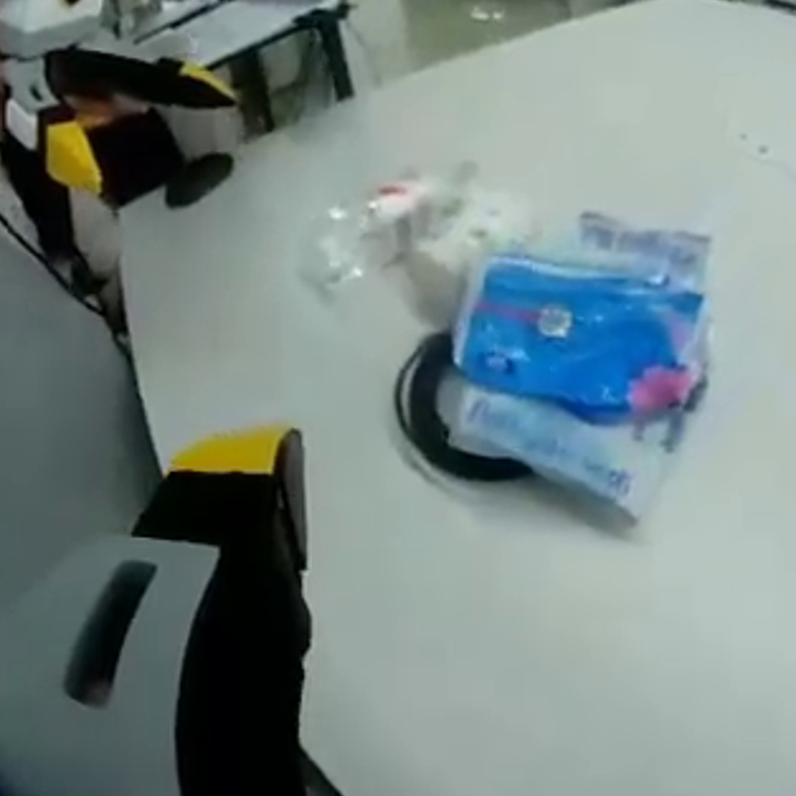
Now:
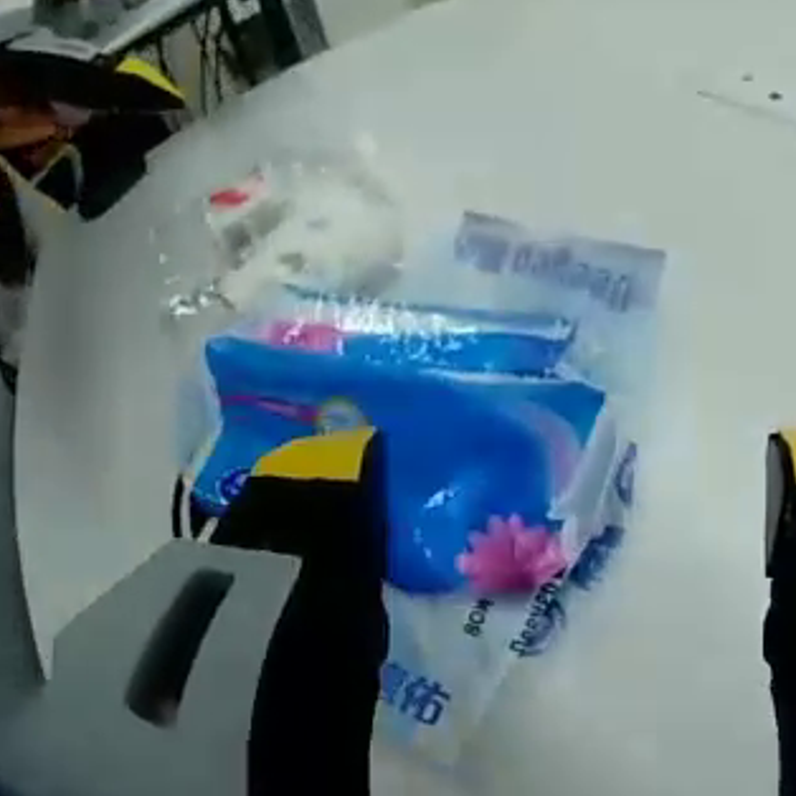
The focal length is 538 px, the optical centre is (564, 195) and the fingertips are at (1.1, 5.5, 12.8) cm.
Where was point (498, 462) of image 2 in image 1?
[645, 337]
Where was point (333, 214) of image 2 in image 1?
[501, 207]
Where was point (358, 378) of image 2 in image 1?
[561, 292]
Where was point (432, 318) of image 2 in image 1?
[581, 269]
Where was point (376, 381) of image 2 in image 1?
[571, 293]
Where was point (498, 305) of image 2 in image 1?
[611, 267]
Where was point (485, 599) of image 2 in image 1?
[641, 420]
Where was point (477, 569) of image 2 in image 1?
[640, 400]
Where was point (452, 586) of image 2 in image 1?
[621, 409]
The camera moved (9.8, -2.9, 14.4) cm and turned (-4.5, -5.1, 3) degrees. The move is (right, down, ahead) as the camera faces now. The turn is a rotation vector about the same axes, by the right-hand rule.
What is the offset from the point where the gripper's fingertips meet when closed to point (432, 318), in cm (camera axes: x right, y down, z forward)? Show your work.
In image 1: (581, 269)
Lens distortion: small
Corrected for the turn = (581, 269) rotated by (4.5, 5.1, -3) degrees = (632, 224)
Shift in x = 632 - 432 = 200 px
Pixels from centre = 632 - 564 = 68 px
Depth = (focal length × move right - pixels from centre × move ahead) / shift = (538 × 9.8 - 68 × 14.4) / 200 = (5272.4 - 979.2) / 200 = 4293.2 / 200 = 21.5 cm
Right of the camera ≈ -5.5 cm
Down from the camera ≈ 5.1 cm
From the fingertips = (right, down, depth) - fingertips = (-5.5, 5.1, 21.5) - (1.1, 5.5, 12.8) = (-6.6, -0.4, 8.7) cm
Would the fingertips close on that exact spot? no
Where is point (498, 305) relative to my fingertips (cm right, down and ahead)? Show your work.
In image 1: (611, 267)
Lens distortion: small
Corrected for the turn = (611, 267) rotated by (4.5, 5.1, -3) degrees = (662, 221)
Shift in x = 662 - 498 = 164 px
Pixels from centre = 662 - 564 = 98 px
Depth = (focal length × move right - pixels from centre × move ahead) / shift = (538 × 9.8 - 98 × 14.4) / 164 = (5272.4 - 1411.2) / 164 = 3861.2 / 164 = 23.5 cm
Right of the camera ≈ -3.0 cm
Down from the camera ≈ 4.9 cm
From the fingertips = (right, down, depth) - fingertips = (-3.0, 4.9, 23.5) - (1.1, 5.5, 12.8) = (-4.1, -0.6, 10.7) cm
Would the fingertips close on that exact spot? no
